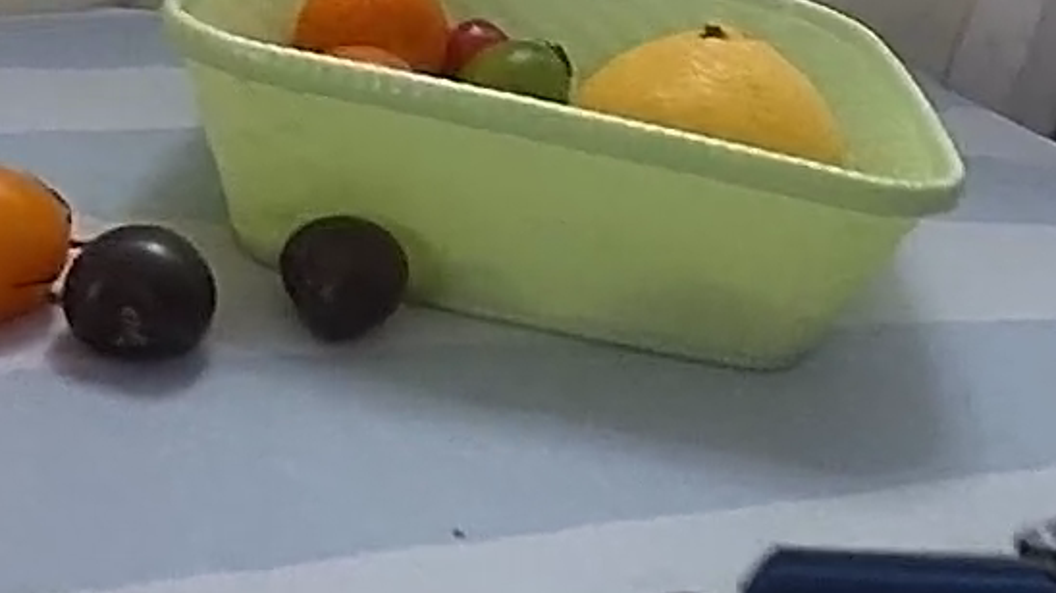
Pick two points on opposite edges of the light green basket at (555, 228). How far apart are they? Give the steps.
Real size ~ 15.3 cm
Opposite edges: (182, 61), (936, 212)
Size in pixels = sqrt((936 - 182)**2 + (212 - 61)**2) = 769 px
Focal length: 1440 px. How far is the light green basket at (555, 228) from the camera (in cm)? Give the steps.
Distance from the camera = focal length * real size / size in pixels = 1440 * 15.3 / 769 = 28.7 cm
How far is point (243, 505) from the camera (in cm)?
23.8
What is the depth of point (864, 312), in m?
0.355
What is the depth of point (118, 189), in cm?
32.8
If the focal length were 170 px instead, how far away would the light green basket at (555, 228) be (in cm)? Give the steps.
Distance from the camera = focal length * real size / size in pixels = 170 * 15.3 / 769 = 3.4 cm
